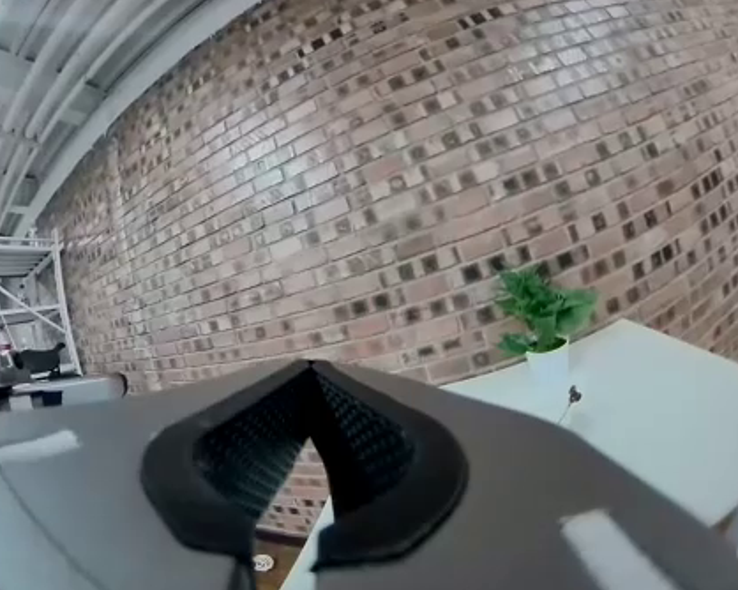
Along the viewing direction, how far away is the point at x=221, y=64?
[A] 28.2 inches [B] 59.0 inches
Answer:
A
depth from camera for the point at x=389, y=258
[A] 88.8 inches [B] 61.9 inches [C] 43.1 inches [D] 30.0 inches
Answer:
D
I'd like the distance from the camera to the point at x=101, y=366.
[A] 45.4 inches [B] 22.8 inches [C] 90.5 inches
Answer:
A
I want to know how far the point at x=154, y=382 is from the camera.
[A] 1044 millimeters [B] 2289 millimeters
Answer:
A
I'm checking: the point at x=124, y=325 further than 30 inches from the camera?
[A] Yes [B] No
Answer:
A
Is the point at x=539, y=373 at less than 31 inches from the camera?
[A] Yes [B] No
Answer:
A
